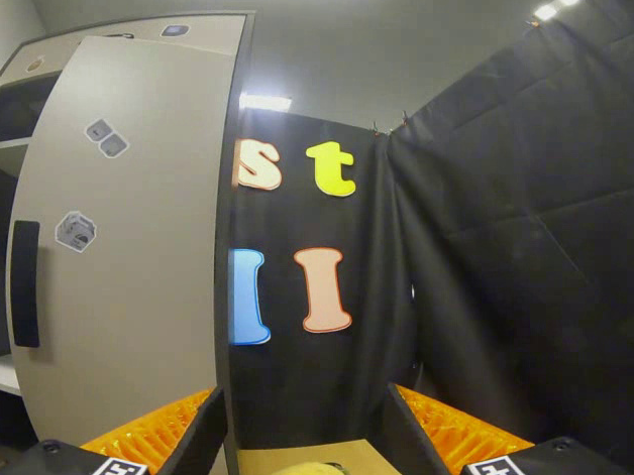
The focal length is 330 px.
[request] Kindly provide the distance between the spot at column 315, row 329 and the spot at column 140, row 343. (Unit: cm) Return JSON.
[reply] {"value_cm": 64}
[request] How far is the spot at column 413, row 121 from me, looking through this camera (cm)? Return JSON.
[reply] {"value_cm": 107}
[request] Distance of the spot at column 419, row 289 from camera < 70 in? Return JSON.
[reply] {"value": true}
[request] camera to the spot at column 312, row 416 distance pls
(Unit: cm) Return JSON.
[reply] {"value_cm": 85}
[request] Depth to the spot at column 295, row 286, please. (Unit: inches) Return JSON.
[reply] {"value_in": 36}
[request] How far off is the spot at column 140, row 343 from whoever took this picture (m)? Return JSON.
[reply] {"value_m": 0.30}
